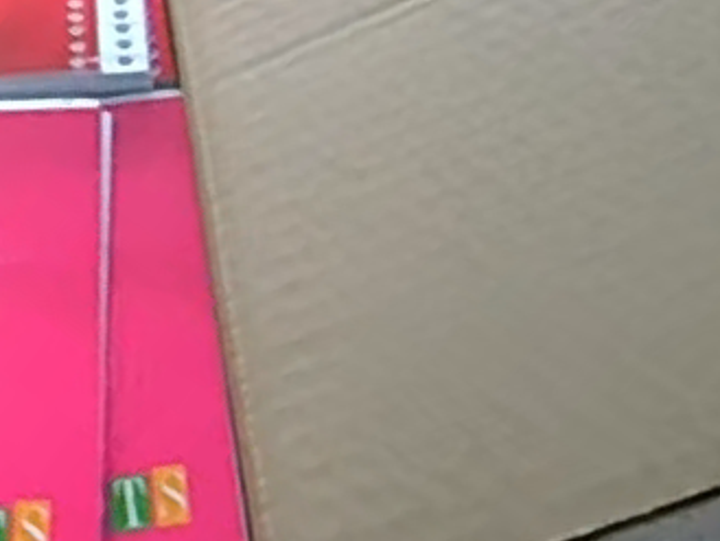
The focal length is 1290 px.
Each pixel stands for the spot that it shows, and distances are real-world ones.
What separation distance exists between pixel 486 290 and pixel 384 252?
0.024 metres

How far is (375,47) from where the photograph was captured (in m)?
0.290

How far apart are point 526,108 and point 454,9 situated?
0.039 metres

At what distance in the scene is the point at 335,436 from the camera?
227mm

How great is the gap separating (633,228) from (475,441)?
1.93 inches

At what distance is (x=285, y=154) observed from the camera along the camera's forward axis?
0.912 feet

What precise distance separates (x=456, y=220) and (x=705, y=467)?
0.072 meters

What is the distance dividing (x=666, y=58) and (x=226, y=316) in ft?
0.329

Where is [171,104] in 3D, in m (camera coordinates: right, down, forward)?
(-0.046, -0.040, 0.312)

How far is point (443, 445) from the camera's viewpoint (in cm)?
21.9

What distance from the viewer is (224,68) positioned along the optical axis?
304mm

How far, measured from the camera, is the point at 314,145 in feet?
0.907

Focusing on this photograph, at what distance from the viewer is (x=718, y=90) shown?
0.806 feet

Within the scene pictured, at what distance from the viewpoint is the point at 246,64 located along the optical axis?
0.303m

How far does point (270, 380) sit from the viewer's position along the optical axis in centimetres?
24.1

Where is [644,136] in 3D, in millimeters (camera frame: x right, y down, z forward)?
(53, -25, 245)

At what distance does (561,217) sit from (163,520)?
3.59 inches

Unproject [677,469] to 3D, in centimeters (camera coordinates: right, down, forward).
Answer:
(4.9, 3.1, 20.2)
